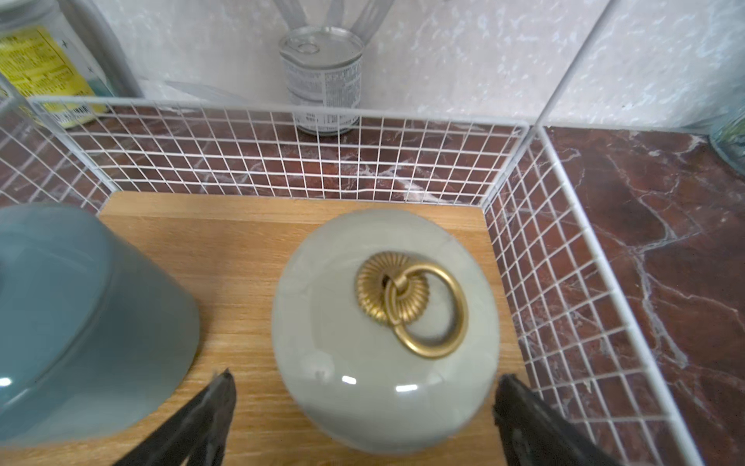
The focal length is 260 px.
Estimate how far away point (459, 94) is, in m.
0.303
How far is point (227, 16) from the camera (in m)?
0.248
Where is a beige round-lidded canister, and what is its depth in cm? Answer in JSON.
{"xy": [383, 334], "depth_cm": 7.2}
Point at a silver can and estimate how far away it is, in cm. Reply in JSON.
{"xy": [321, 76], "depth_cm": 22.0}
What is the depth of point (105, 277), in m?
0.088
